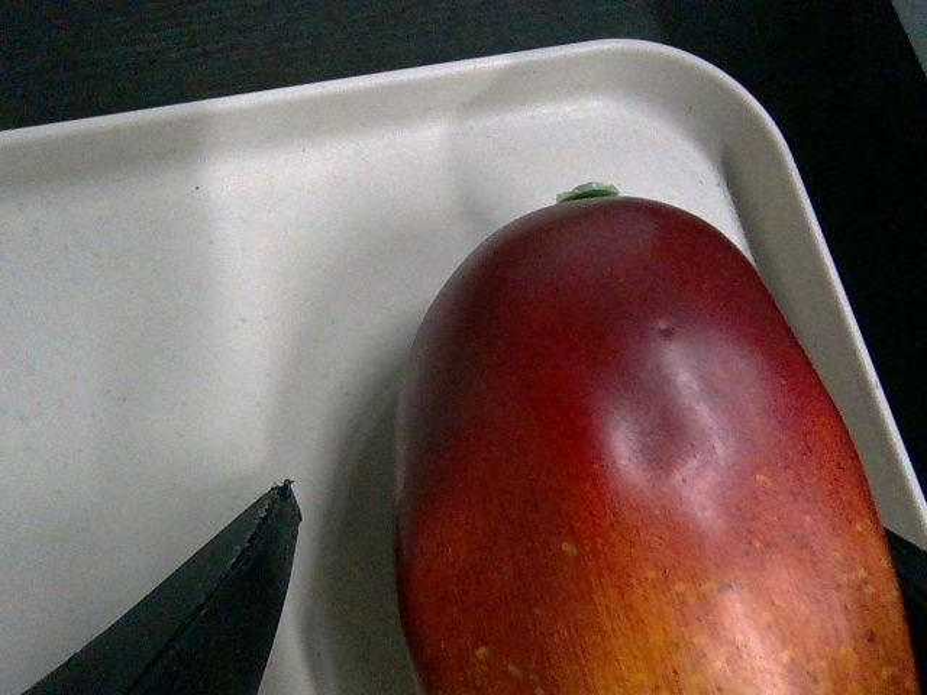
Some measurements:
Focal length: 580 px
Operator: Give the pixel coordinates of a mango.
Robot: [638, 478]
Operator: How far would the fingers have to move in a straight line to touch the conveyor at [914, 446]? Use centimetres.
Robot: can't see any conveyor
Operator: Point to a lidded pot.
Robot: not in this picture
